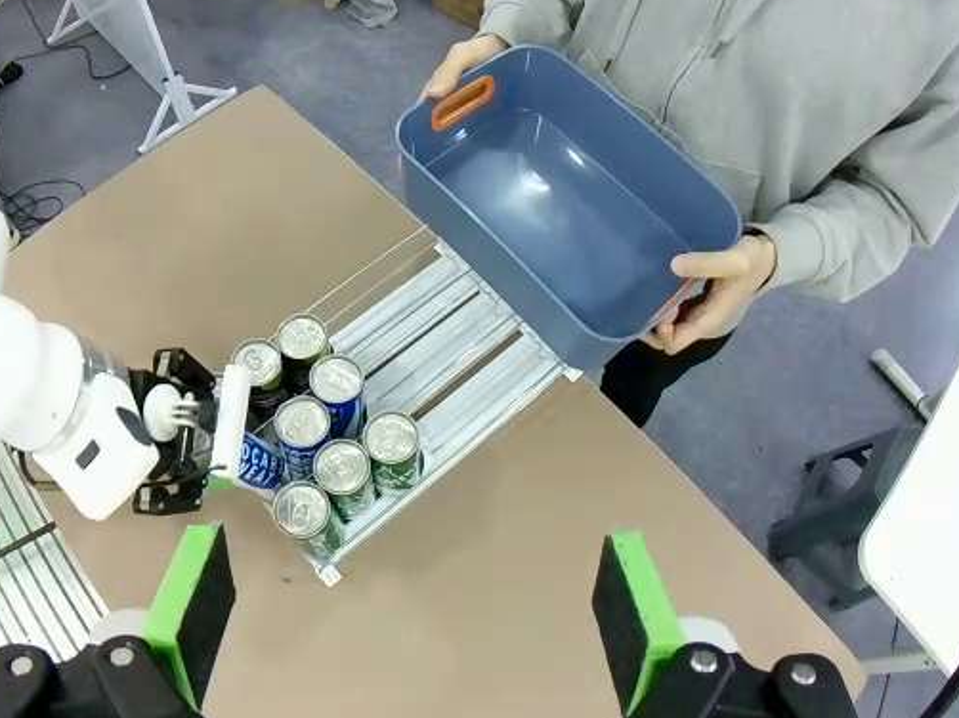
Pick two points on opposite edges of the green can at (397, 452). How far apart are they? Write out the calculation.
Real span ≈ 4.5 cm
Endpoints: (372, 460), (420, 446)
Apparent span = √((420 − 372)² + (460 − 446)²) = 50 px
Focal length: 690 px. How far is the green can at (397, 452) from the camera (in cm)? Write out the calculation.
Depth = focal length × real span ÷ apparent span = 690 × 4.5 ÷ 50 = 62.1 cm
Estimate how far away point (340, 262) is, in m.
0.866
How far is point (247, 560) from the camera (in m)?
0.713
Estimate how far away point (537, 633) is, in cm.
67.0
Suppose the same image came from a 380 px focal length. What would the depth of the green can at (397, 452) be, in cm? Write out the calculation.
Depth = focal length × real span ÷ apparent span = 380 × 4.5 ÷ 50 = 34.2 cm
